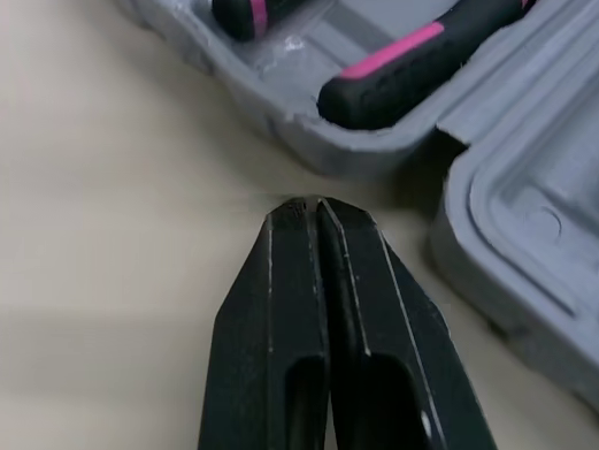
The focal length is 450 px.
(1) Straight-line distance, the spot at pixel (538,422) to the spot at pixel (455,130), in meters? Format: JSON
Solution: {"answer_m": 0.059}
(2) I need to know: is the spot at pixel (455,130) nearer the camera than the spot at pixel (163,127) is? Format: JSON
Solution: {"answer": true}
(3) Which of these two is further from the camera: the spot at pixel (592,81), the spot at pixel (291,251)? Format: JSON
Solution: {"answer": "spot at pixel (592,81)"}
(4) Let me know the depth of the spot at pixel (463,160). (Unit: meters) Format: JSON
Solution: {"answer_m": 0.086}
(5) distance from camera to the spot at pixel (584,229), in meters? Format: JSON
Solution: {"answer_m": 0.097}
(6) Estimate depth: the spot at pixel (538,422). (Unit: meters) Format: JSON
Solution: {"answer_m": 0.086}
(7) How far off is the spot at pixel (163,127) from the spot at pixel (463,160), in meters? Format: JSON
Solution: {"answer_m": 0.077}
